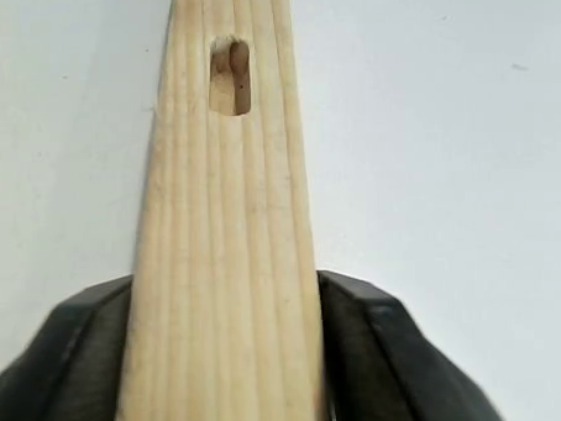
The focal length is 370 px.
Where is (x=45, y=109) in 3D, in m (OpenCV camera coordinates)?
(-0.079, -0.034, 0.122)

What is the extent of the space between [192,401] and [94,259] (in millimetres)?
57

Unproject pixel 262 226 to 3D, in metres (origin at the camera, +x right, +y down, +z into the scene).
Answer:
(-0.004, 0.004, 0.087)

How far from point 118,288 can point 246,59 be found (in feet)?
0.236

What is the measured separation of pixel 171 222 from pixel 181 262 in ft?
0.034

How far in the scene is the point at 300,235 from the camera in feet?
0.288

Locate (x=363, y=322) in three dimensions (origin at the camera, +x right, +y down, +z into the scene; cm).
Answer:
(1.5, 2.1, 6.9)

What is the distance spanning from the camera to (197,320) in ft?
0.245

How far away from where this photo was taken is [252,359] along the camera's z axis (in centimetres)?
7.2

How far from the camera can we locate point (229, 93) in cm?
10.7

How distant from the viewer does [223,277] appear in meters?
0.080

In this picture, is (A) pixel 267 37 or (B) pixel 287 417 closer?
(B) pixel 287 417

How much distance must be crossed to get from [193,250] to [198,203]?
1.2 centimetres

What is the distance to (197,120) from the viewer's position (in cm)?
9.9

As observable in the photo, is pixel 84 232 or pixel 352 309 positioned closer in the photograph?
pixel 352 309

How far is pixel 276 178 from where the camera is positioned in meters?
0.093

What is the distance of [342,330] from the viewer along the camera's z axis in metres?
0.076

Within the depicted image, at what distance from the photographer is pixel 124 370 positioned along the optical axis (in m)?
0.071

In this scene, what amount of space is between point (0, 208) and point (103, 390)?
0.075 meters

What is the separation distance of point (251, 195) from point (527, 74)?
0.391ft

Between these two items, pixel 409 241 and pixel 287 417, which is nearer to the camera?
pixel 287 417
